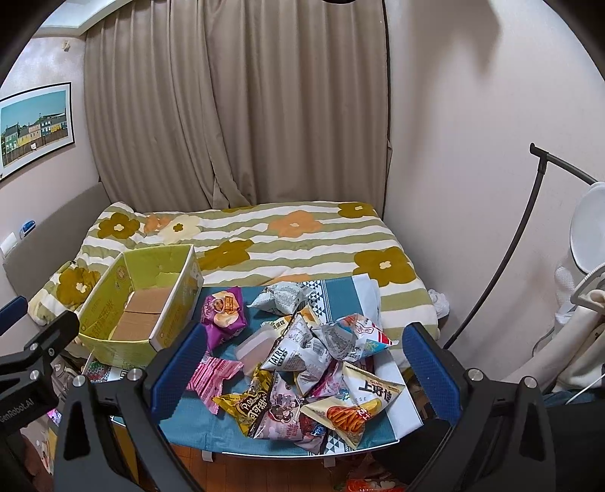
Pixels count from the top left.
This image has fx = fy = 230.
Report the point-to-point distance between the flower-striped bed at (265, 242) and pixel (393, 184). Reply in plain English.

They're about 88.9 cm apart.

Report the point-to-point distance between pixel (393, 133) and pixel (222, 232). Reply in plain English.

They're about 122.1 cm apart.

Report the point-to-point distance between pixel (226, 253) and pixel (473, 213). Reply in plain English.

They're about 106.1 cm apart.

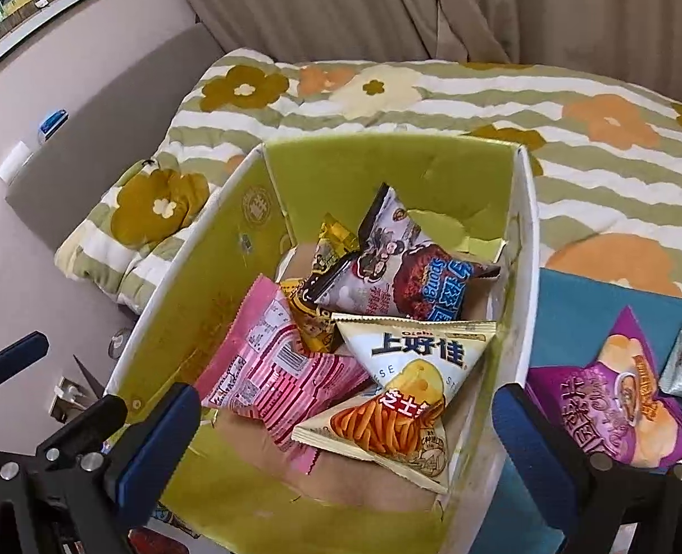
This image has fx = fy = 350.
Report the point-to-point distance between the teal cloth at (569, 310) and pixel (477, 102). Reply in plain English.

They're about 74.4 cm apart.

Report the point-to-point distance between the cardboard box at (226, 271) and the purple chip packet at (619, 400). Reply in plain English.

They're about 33.6 cm apart.

Report the point-to-point distance between pixel (365, 0) and pixel (236, 63). Reply in plain English.

They're about 55.1 cm apart.

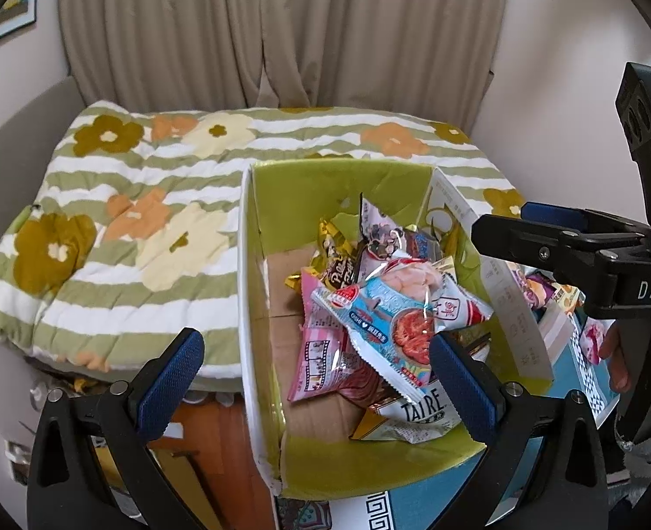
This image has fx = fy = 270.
Report the point-to-point distance between the green-lined cardboard box at (270, 259) and the green-striped flowered quilt at (135, 206). Reply in plain English.

They're about 58.5 cm apart.

Report the point-to-point distance between pixel (312, 234) and pixel (374, 128). Reply in plain English.

They're about 90.3 cm apart.

Report the point-to-point distance between pixel (497, 360) and pixel (289, 173). Reply in plain English.

They're about 32.0 cm apart.

